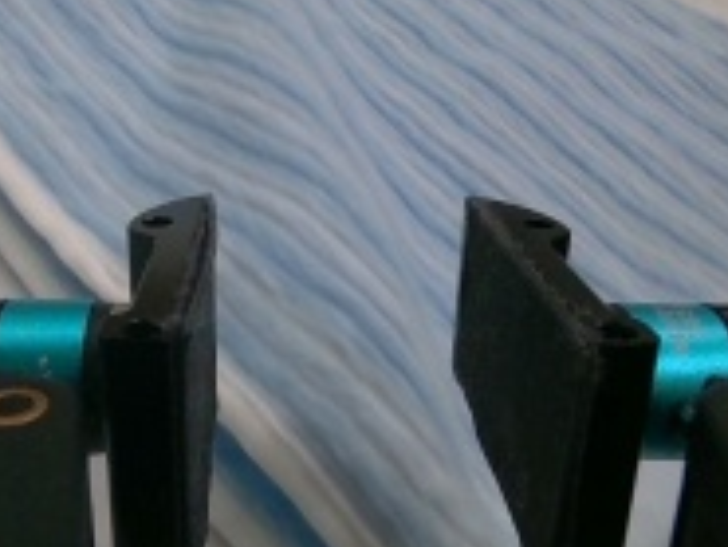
**Taking depth into account, what's the distance between point [411, 525] and the towel at [367, 53]?**
Somewhere around 15.0 cm.

**Okay, how far behind point [112, 198] does the towel at [367, 53] sit?**
6.9 cm more distance.

**How far does point [37, 238] lie from the point of view of this shot?**
It's about 17.2 cm away.

**Point [726, 419] is how far from point [714, 127]?**
Best guess: 23.4 cm.

**From the camera's point of view, is point [411, 525] or point [726, 419] farther away?**
My answer is point [411, 525].

**depth of point [714, 127]**
Roughly 28.4 cm.

**From where this photo was taken, how far away is point [29, 293]?**
Roughly 16.3 cm.

**What's the distance from my viewpoint to point [151, 371]?**
About 7.1 cm.

